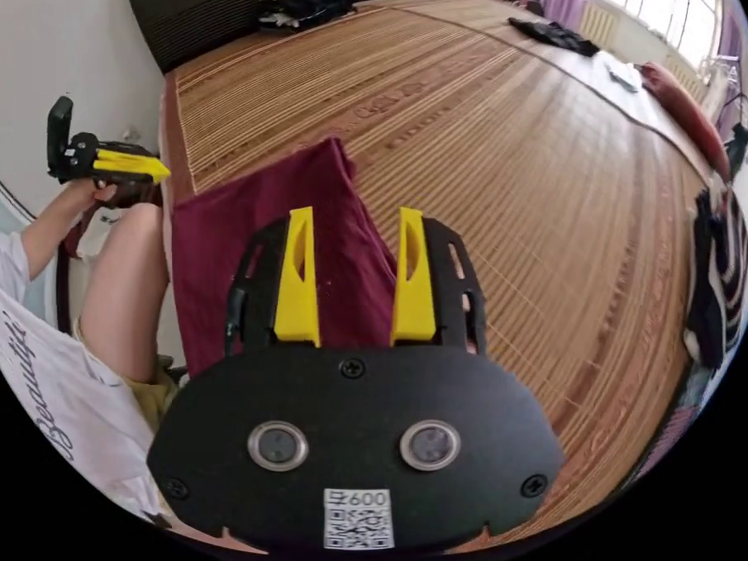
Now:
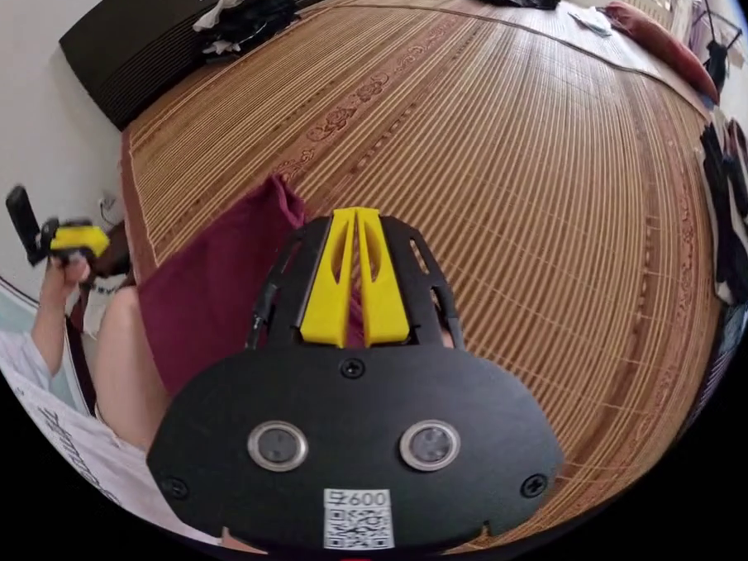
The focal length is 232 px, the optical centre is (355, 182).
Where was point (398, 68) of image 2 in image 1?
[439, 75]
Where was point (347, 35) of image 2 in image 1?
[399, 37]
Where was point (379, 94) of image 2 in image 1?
[420, 93]
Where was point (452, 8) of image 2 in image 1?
[497, 35]
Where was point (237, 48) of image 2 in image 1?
[296, 24]
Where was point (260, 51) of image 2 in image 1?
[316, 32]
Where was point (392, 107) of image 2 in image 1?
[428, 106]
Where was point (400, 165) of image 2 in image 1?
[427, 151]
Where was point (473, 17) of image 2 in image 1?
[514, 47]
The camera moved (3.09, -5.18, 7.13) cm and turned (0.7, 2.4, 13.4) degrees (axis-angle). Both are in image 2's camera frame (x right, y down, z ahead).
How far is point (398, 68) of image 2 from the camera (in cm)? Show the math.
Match in image 1: (439, 75)
Lens distortion: too large to triangulate
Estimated depth: about 48.3 cm
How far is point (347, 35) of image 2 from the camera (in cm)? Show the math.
Match in image 1: (399, 37)
Lens distortion: too large to triangulate
Estimated depth: about 65.2 cm
